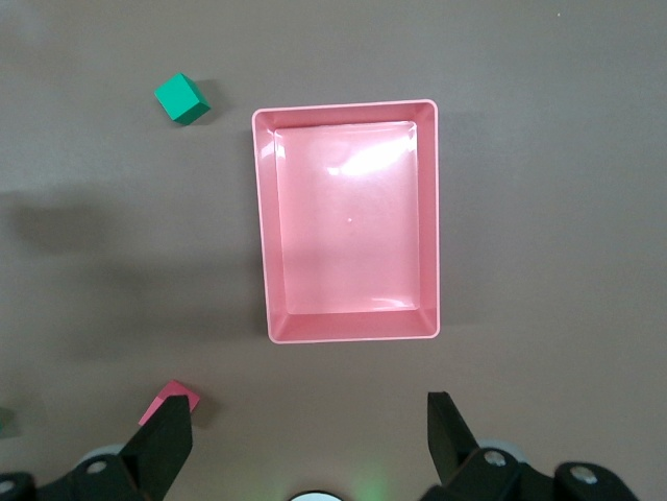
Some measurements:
Before I do anything, I need to know how wide the green cube at pixel [179, 94] is.
A: 2.7 cm B: 11.5 cm C: 1.3 cm D: 5.5 cm
D: 5.5 cm
How far apart, point to point, are the green cube at pixel [179, 94] and the pink tray at pixel [348, 171]?
A: 15.8 cm B: 76.6 cm C: 45.3 cm D: 26.8 cm
D: 26.8 cm
Camera distance of the green cube at pixel [179, 94]?
A: 40.2 cm B: 20.0 cm C: 28.3 cm D: 57.0 cm
D: 57.0 cm
